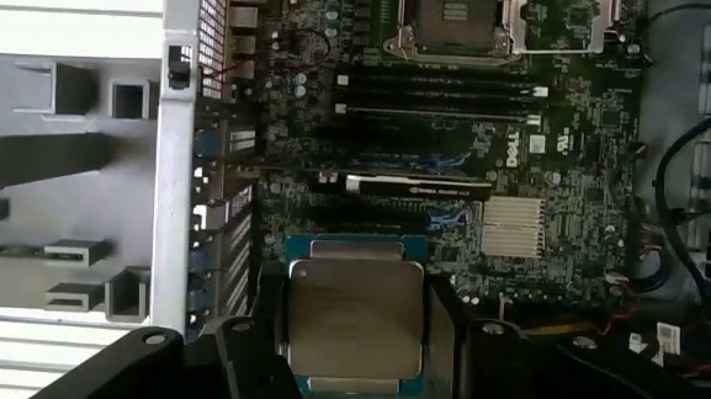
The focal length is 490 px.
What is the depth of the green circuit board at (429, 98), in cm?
36.8
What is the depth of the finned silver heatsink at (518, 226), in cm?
37.0
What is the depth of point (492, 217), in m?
0.363
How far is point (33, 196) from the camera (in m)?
0.396
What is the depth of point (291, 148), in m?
0.371
